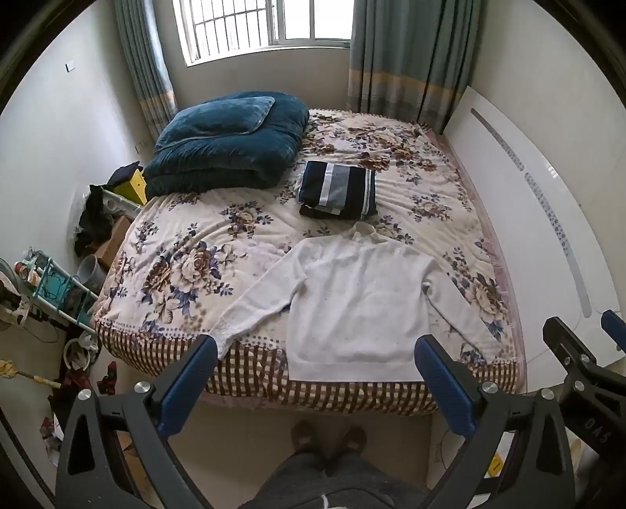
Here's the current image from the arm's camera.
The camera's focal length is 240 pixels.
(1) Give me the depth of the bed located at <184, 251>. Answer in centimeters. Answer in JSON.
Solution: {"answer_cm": 86.9}
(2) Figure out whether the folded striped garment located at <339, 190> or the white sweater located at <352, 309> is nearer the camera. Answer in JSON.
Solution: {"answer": "white sweater"}
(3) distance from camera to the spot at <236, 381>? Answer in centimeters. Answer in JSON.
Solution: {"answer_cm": 65.0}
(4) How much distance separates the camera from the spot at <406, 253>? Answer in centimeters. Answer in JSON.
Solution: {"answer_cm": 85.6}
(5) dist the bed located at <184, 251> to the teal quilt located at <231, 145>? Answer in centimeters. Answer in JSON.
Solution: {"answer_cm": 49.3}
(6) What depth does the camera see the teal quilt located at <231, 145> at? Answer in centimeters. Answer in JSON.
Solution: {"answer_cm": 89.7}
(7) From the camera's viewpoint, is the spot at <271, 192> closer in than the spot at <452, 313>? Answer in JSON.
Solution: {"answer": false}
